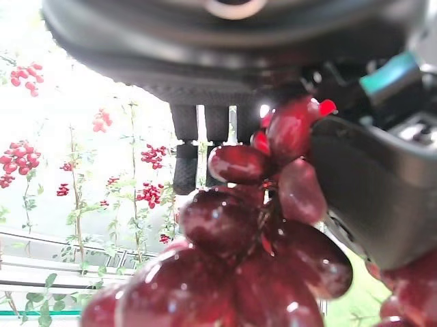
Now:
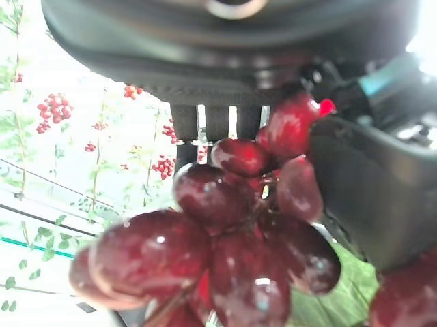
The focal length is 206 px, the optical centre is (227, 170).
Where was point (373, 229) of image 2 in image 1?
on the gripper
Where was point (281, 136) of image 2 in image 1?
moved
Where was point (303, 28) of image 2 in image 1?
on the gripper
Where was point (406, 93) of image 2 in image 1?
moved
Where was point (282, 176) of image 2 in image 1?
moved
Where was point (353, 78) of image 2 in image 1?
on the gripper
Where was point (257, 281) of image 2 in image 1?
moved
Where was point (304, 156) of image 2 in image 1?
moved
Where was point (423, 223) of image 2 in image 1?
on the gripper
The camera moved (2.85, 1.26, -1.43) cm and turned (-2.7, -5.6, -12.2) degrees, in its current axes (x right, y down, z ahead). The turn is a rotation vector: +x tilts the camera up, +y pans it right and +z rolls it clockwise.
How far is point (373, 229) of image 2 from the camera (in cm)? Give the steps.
Match in image 1: it moves with the camera, so can't triangulate
Estimated depth ~ 5.9 cm
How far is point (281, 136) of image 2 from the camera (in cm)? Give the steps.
Match in image 1: it moved, so can't triangulate
Estimated depth ~ 8.2 cm
